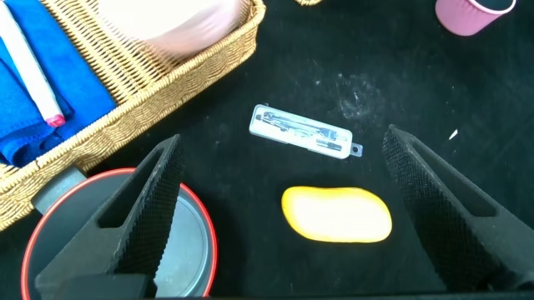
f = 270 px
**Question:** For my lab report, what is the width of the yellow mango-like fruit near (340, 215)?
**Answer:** 5.5 centimetres

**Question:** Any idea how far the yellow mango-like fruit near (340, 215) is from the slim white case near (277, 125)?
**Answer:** 12.4 centimetres

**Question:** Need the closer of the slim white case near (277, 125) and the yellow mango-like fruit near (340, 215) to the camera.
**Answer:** the yellow mango-like fruit

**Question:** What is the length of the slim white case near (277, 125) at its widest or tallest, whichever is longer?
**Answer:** 14.4 centimetres

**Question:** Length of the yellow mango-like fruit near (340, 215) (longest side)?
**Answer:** 11.2 centimetres

